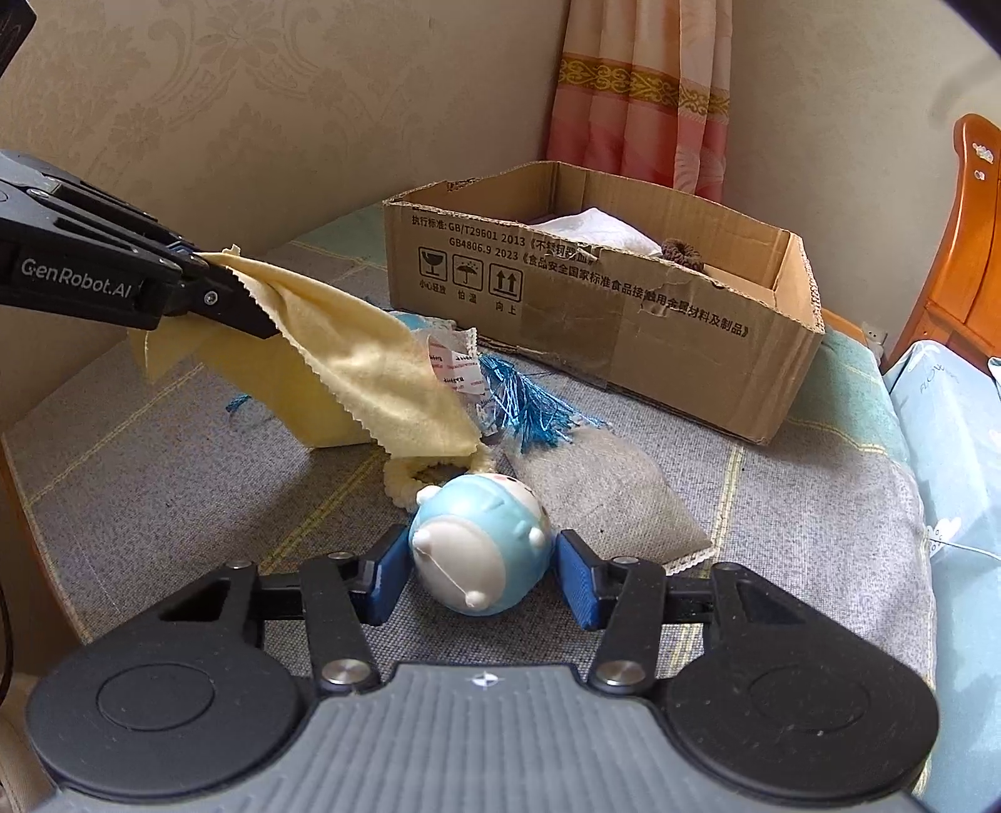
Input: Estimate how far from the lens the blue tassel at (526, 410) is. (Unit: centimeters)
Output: 21.2 centimeters
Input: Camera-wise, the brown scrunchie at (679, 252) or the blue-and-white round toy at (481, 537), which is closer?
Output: the blue-and-white round toy
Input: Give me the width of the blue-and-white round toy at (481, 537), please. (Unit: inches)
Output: 1.6 inches
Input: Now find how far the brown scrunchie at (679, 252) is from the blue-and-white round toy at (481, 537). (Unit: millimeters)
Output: 344 millimeters
